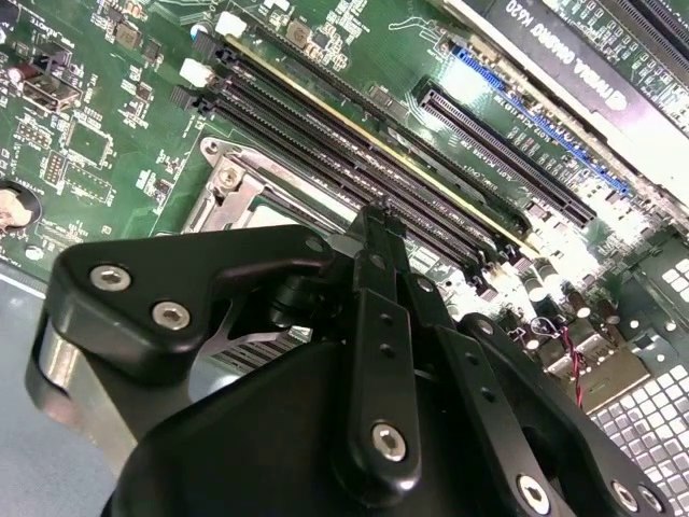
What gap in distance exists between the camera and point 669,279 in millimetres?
182

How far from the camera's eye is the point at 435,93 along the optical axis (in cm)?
15.2

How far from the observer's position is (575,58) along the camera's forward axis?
9.1cm

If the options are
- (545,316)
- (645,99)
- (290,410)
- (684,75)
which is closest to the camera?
(290,410)

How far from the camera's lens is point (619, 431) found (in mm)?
188

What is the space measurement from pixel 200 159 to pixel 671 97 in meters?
0.19

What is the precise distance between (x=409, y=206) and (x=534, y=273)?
0.238 feet

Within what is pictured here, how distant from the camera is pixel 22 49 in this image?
0.530 ft

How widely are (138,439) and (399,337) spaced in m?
0.05

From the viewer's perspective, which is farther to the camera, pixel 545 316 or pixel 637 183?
pixel 545 316

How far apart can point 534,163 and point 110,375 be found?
0.17 m

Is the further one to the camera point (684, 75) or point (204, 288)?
point (684, 75)

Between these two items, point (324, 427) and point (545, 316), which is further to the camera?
point (545, 316)

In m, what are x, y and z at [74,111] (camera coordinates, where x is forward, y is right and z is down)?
(0.173, -0.110, -0.059)

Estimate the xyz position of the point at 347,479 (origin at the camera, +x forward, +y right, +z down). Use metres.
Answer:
(0.062, 0.001, 0.033)

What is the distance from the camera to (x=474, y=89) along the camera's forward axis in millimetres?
161

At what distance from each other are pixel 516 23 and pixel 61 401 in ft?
0.38

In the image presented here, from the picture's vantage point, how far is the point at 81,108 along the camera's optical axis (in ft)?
0.57

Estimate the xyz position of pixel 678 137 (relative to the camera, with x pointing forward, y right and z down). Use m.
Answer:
(0.099, 0.079, -0.028)

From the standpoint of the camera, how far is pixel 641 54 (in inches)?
5.94

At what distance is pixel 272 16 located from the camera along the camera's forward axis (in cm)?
15.1

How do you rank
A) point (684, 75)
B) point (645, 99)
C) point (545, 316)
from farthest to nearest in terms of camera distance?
point (545, 316) → point (684, 75) → point (645, 99)

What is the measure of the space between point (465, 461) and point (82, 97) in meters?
0.19
